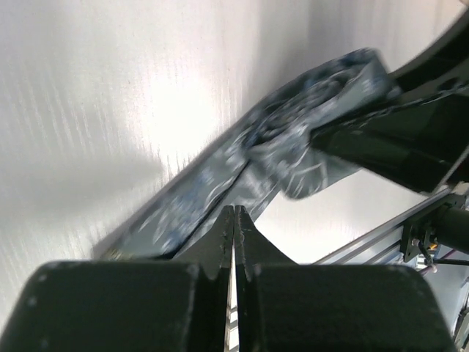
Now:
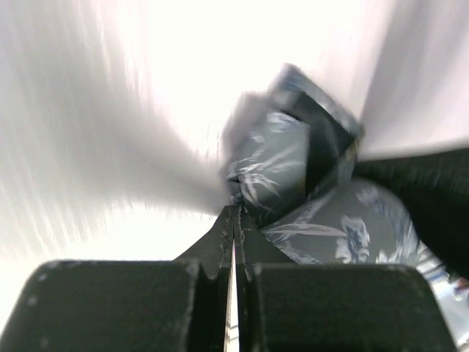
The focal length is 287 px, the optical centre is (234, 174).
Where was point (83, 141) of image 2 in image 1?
[57, 141]
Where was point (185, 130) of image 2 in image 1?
[136, 129]
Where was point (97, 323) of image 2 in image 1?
on the gripper
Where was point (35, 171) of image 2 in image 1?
[19, 169]
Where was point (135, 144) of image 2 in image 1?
[99, 142]
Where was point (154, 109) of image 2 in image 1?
[110, 114]
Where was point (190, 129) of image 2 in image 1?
[140, 128]
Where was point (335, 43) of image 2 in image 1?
[237, 58]
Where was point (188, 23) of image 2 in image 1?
[127, 50]
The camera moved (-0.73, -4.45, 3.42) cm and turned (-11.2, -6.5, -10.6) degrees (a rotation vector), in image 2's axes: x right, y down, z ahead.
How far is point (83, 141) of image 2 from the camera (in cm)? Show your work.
In image 1: (57, 141)
Lens distortion: small
With the camera's turn undone = (57, 141) rotated by (11.2, 6.5, 10.6) degrees = (105, 57)
Disparity in y = 57 - 141 = -84 px
Pixels from centre = 57 - 174 = -117 px
Depth = (focal length * move down - pixels from centre * move ahead) / disparity = (287 * (-4.45) - (-117) * 3.42) / (-84) = (-1277.15 - (-400.14)) / (-84) = -877.01 / (-84) = 10.4 cm
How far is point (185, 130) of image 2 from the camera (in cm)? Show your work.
In image 1: (136, 129)
Lens distortion: small
With the camera's turn undone = (136, 129) rotated by (11.2, 6.5, 10.6) degrees = (182, 56)
Disparity in y = 56 - 130 = -74 px
Pixels from centre = 56 - 174 = -118 px
Depth = (focal length * move down - pixels from centre * move ahead) / disparity = (287 * (-4.45) - (-118) * 3.42) / (-74) = (-1277.15 - (-403.56)) / (-74) = -873.59 / (-74) = 11.8 cm
